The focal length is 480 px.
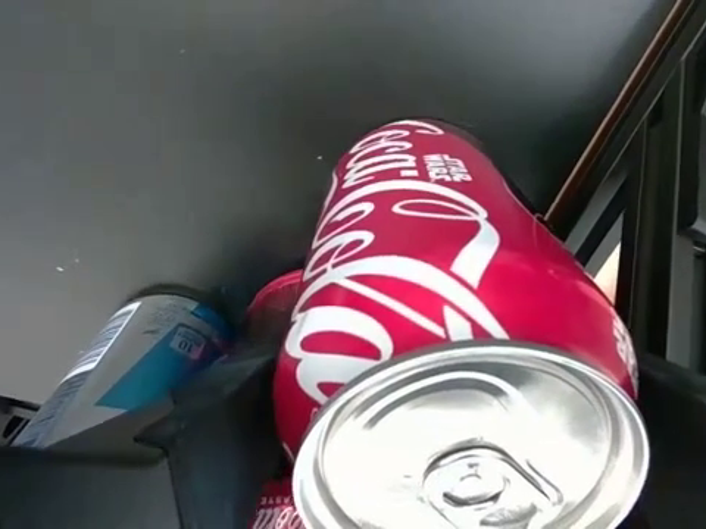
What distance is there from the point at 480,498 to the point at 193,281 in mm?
149

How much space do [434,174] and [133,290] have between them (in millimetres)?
146

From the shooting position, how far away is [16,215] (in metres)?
0.187

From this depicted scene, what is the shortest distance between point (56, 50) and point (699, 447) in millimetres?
196

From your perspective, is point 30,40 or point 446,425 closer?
point 446,425

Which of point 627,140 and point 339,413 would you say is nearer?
point 339,413

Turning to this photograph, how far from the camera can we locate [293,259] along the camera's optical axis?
0.620 feet

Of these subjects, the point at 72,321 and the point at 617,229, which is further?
the point at 72,321

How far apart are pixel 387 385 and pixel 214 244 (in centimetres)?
13.3

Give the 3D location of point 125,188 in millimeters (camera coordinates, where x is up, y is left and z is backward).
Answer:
(27, 81, -179)

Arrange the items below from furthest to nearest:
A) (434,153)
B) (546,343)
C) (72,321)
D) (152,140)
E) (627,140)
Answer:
(72,321) > (152,140) > (627,140) > (434,153) > (546,343)

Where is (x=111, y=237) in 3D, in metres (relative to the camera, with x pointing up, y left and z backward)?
(0.010, 0.091, -0.189)

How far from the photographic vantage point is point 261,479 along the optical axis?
0.086 meters

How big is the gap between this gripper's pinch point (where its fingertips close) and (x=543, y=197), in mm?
91

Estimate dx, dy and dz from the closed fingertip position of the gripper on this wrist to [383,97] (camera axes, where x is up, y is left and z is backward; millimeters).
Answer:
(75, 11, -50)

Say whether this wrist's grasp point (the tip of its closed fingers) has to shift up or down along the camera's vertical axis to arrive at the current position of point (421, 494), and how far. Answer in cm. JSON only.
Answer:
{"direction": "down", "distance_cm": 1.9}

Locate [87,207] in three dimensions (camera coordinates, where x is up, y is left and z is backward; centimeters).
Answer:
(2.1, 9.7, -18.4)

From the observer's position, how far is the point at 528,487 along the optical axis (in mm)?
78

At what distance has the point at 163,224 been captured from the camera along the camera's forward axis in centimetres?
18.5

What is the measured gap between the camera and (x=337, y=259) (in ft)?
0.285

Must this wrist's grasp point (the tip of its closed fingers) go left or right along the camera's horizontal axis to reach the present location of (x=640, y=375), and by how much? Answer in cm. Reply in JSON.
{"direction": "right", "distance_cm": 3.1}

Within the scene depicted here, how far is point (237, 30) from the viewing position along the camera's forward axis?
0.497ft

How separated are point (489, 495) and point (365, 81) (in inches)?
5.02

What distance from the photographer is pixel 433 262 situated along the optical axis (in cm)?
7.7

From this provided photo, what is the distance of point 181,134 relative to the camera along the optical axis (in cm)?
16.8

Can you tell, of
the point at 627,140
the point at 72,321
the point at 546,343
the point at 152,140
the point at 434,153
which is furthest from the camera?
the point at 72,321
